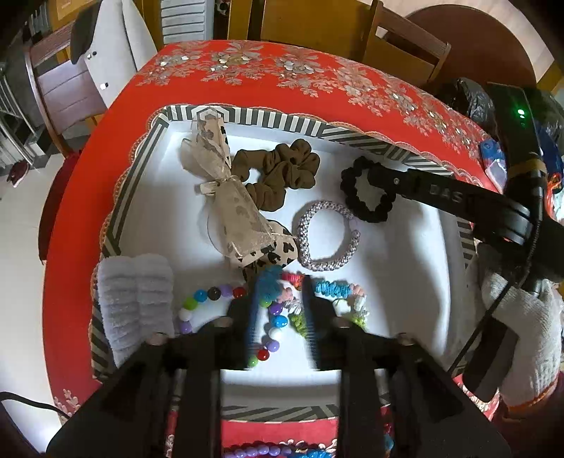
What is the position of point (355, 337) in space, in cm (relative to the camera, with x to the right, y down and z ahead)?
(2.9, 4.1, 7.2)

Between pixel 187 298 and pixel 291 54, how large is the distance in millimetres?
403

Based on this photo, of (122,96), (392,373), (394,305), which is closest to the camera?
(392,373)

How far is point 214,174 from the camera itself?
0.481 feet

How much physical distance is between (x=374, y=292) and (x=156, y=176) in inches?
8.41

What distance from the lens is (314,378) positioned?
134 millimetres

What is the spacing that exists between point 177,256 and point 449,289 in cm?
27.1

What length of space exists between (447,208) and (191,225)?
172 millimetres

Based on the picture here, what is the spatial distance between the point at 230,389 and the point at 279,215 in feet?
0.46

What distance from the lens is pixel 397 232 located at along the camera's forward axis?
19.1cm

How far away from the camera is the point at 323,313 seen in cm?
9.1

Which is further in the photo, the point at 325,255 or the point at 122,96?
the point at 122,96

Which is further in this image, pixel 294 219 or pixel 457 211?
pixel 294 219

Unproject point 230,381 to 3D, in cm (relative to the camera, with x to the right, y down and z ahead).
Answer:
(-3.4, 10.6, 12.3)

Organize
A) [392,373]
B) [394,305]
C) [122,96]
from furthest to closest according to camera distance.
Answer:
[122,96], [394,305], [392,373]

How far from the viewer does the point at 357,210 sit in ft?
0.60

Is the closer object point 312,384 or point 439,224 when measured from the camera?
point 312,384

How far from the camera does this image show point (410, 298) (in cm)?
17.0

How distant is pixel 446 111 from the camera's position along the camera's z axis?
370 millimetres

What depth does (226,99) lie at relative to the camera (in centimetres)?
21.9

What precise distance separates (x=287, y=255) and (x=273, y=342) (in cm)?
6.3

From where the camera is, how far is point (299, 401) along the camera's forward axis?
125 mm

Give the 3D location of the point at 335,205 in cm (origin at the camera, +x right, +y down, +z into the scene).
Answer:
(4.8, -2.1, 18.2)
